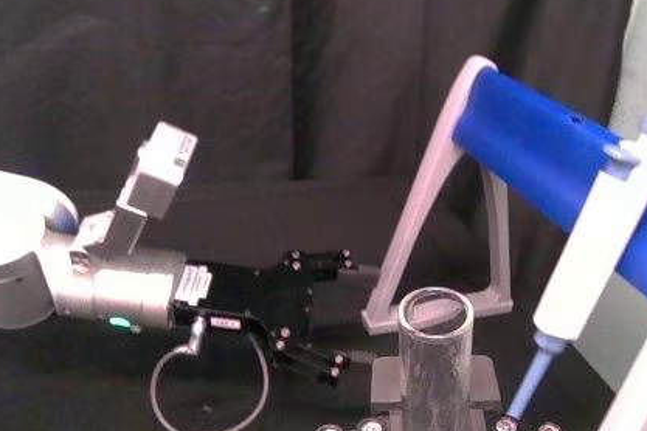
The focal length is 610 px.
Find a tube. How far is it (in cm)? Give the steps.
Location: (435, 315)
Opposite edges: (402, 393), (469, 393)
Size in the image = 469 − 402 = 67 px
Physical size ≈ 1.5 cm
Distance = focal length × physical size ÷ size in the image = 610 × 1.5 ÷ 67 = 13.7 cm
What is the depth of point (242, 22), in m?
0.805
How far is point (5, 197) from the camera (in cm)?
43.6
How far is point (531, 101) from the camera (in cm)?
46.3
